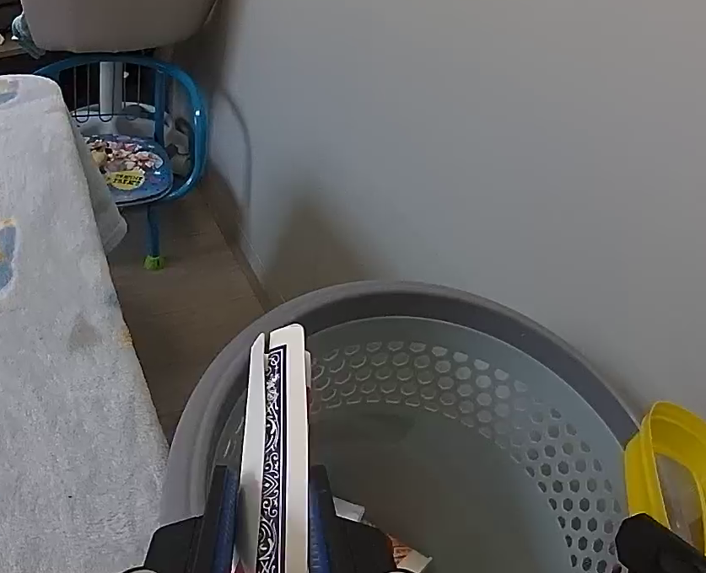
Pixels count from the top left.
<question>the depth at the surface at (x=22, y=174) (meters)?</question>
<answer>Its depth is about 0.327 meters.</answer>
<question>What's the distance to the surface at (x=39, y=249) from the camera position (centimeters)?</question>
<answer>About 27.3 centimeters from the camera.</answer>
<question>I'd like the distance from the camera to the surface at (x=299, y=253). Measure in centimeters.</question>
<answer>That's 78.1 centimeters.</answer>
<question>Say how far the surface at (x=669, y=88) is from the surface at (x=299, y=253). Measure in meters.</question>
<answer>Just about 0.587 meters.</answer>
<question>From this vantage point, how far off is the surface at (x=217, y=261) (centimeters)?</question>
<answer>It's about 97.5 centimeters away.</answer>
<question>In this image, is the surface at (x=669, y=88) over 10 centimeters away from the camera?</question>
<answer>Yes</answer>
